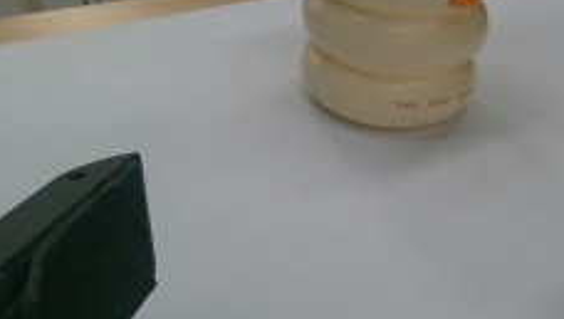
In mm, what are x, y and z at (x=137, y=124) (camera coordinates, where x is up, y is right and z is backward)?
(18, -76, -300)

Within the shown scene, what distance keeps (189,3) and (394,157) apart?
0.965 feet

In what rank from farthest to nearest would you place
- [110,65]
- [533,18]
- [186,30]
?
[533,18] → [186,30] → [110,65]

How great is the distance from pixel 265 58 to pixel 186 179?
0.442 feet

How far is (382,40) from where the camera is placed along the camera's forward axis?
26.1cm

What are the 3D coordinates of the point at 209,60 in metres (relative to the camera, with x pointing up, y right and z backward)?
(0.065, -0.047, -0.364)

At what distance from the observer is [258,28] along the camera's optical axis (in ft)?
1.340

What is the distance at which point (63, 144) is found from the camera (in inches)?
11.27

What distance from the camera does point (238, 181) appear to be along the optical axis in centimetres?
26.2

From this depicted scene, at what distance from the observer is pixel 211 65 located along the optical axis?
357 mm

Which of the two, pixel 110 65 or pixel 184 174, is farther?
pixel 110 65

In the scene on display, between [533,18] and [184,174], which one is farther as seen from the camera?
[533,18]

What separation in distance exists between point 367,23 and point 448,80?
2.15 inches

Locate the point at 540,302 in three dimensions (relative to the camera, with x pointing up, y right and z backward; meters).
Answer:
(-0.057, 0.102, -0.200)

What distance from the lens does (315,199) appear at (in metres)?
0.251

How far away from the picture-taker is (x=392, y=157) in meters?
0.277

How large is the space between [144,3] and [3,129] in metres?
0.233

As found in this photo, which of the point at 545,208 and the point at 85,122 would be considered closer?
the point at 545,208

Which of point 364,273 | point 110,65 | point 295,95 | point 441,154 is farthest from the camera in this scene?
point 110,65

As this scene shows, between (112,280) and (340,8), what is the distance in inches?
8.49

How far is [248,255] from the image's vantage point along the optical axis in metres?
0.223

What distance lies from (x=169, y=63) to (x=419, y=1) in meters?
0.177

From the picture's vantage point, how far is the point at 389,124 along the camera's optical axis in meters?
0.286
